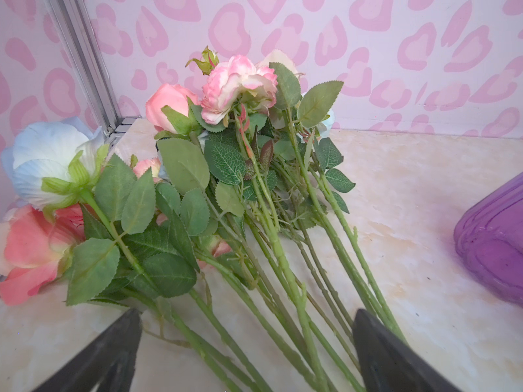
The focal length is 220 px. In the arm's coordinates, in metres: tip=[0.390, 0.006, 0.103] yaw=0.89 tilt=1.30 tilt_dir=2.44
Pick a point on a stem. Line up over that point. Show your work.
Stem: pixel (225, 336)
Going straight down, the gripper lands at: (240, 370)
Offset right in the picture ≈ -0.012 m
Offset up in the picture ≈ 0.018 m
Picture right, in the arm's axes = (cos(yaw), sin(yaw)) = (cos(0.89), sin(0.89)) = (0.629, 0.777)
Picture up, in the arm's axes = (-sin(yaw), cos(yaw)) = (-0.777, 0.629)
Move = offset right × picture right + offset up × picture up = -0.012 × (0.629, 0.777) + 0.018 × (-0.777, 0.629) = (-0.022, 0.002) m
New position = tip + move = (0.390, 0.006) + (-0.022, 0.002) = (0.368, 0.008) m
Length of the move = √((-0.022)² + 0.002²) = 0.022 m
Lined up before the move (within 0.02 m)? 0.022 ≥ 0.02, so no
